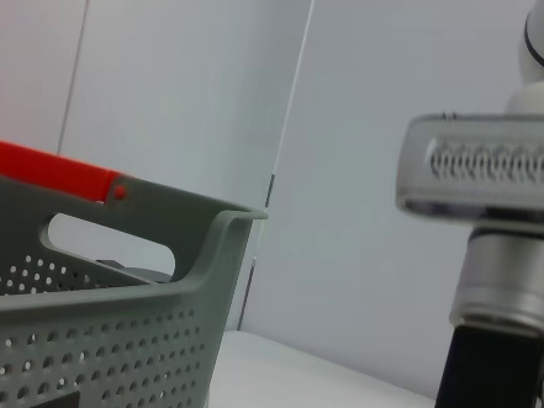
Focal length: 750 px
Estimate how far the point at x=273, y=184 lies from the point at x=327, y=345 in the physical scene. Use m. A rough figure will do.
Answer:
0.21m.
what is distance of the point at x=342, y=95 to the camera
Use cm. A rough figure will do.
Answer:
93cm.
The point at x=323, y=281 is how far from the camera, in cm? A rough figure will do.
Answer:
93cm.
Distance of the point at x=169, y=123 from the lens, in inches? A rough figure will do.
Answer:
29in.
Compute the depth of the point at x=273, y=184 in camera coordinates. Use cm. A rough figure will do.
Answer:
96cm.
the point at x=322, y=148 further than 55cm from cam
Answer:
Yes.
